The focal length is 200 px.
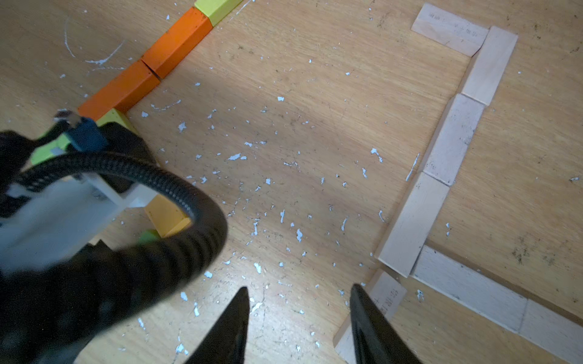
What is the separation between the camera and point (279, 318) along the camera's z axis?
0.620 feet

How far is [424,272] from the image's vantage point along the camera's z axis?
0.582 ft

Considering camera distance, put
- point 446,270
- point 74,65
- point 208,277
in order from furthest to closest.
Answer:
point 74,65
point 208,277
point 446,270

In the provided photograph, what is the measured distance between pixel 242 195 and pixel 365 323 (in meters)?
0.165

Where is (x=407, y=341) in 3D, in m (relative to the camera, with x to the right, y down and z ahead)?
(0.100, 0.132, 0.179)

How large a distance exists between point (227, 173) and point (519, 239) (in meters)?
0.291

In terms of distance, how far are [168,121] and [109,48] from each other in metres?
0.136

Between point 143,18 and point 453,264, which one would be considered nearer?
point 453,264

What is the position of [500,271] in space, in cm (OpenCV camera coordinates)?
(19.1, 7.8, 18.7)

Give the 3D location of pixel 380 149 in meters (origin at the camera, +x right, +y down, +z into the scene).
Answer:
(0.093, -0.031, 0.217)

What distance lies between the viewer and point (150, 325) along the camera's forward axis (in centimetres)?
19.4

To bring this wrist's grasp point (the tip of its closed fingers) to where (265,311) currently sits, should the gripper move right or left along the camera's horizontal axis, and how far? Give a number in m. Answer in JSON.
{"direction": "left", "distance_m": 0.027}

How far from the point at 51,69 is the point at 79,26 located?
6.6 cm

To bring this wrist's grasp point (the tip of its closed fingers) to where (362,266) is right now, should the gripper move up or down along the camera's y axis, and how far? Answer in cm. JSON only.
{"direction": "down", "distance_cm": 2.5}

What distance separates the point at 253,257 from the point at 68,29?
14.81 inches

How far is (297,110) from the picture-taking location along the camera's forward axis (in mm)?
231

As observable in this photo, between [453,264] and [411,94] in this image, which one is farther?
[411,94]

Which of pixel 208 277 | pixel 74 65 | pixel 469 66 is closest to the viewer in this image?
pixel 208 277

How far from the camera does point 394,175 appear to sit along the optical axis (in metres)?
0.211

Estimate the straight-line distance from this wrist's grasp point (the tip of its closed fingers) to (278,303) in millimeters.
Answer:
113

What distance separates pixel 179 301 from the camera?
0.645 ft

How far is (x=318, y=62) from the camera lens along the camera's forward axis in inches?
9.53

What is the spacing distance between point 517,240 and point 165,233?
33.7 cm

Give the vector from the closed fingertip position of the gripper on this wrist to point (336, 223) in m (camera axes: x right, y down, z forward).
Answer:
(0.042, -0.011, 0.109)

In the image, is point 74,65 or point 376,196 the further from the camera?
point 74,65

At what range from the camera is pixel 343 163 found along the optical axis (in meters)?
0.216

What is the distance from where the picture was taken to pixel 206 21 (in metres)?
0.249
